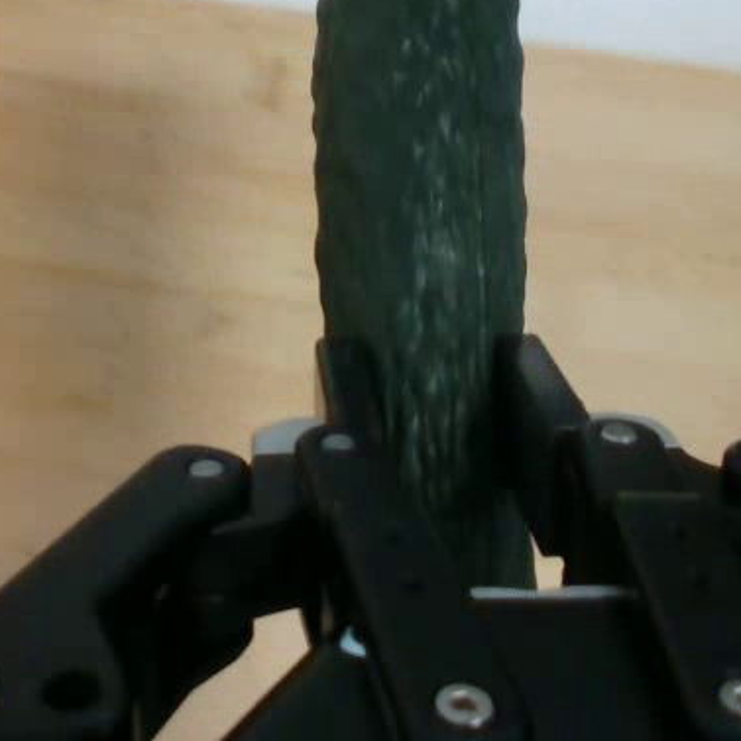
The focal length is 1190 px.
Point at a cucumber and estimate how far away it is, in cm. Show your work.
Pixel: (417, 57)
Opposite edges: (316, 192), (520, 190)
Span in pixels = √((520 − 316)² + (192 − 190)²) = 204 px
True span ≈ 3.4 cm
Distance = focal length × true span ÷ span in pixels = 1190 × 3.4 ÷ 204 = 19.8 cm
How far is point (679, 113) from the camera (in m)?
0.431
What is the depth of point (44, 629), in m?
0.113
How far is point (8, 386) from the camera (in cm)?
38.0
